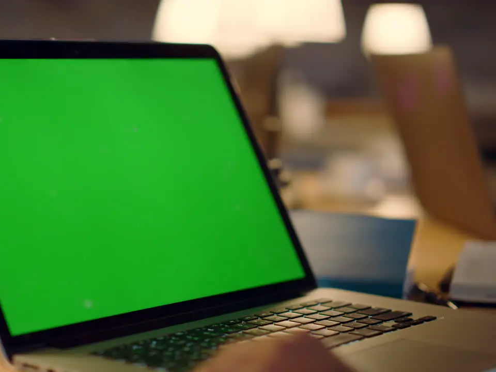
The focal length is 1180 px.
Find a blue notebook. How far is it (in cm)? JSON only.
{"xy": [357, 250], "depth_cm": 119.1}
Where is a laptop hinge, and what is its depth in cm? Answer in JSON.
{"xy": [168, 320], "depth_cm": 97.9}
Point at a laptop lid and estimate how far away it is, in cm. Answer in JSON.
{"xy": [101, 184], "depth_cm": 100.8}
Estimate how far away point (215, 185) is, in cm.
109.1
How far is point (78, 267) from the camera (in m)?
0.962
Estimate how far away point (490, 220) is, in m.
1.559
